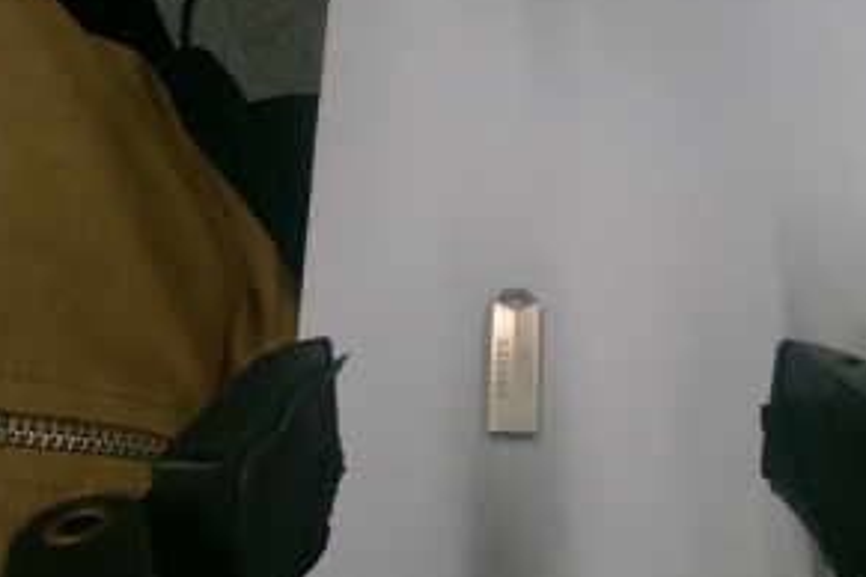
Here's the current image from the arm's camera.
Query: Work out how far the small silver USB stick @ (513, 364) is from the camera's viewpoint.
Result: 16.7 cm
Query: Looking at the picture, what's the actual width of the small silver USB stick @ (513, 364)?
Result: 1.3 cm
